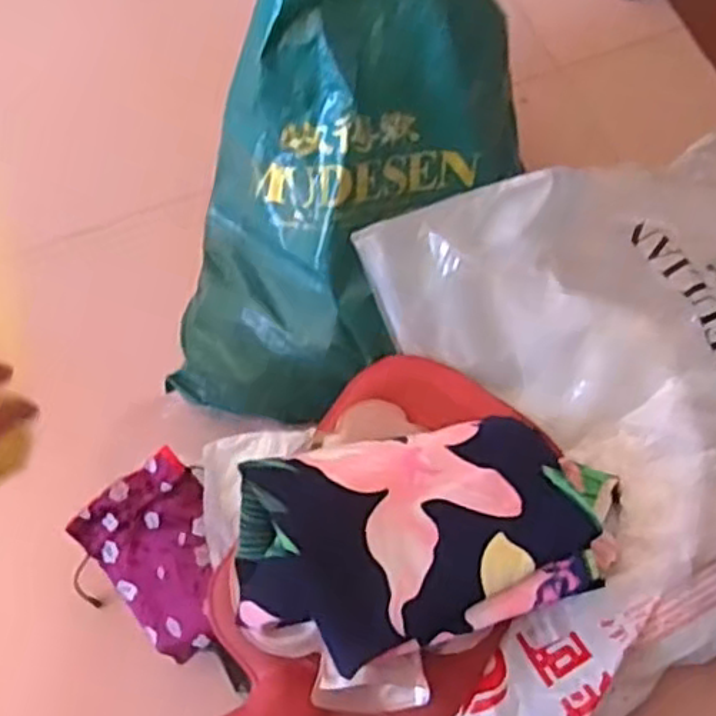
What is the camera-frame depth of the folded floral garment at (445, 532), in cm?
48.6
